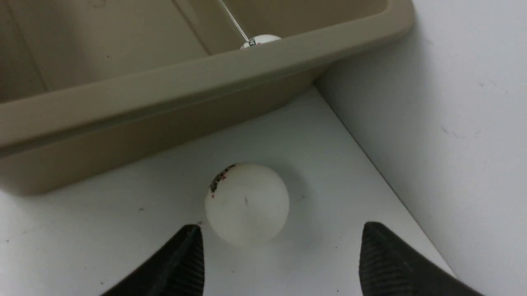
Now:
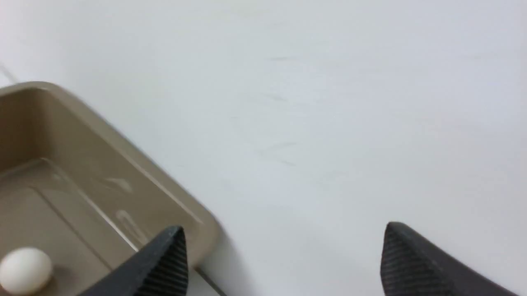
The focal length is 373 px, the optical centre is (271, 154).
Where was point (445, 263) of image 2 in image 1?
on the gripper
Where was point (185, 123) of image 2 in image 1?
out of view
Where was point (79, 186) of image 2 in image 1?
out of view
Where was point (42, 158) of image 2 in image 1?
out of view
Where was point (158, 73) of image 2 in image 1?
out of view
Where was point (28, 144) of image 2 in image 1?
out of view
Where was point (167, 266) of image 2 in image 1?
on the gripper
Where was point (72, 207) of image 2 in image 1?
out of view
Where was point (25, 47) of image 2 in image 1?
out of view
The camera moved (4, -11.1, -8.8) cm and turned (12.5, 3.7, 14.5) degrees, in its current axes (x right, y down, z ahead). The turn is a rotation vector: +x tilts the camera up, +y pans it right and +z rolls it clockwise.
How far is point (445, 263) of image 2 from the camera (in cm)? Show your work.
In image 1: it moves with the camera, so can't triangulate
Estimated depth ≈ 8.9 cm
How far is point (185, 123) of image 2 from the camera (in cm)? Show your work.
In image 1: out of view, so can't triangulate
Estimated depth ≈ 33.5 cm
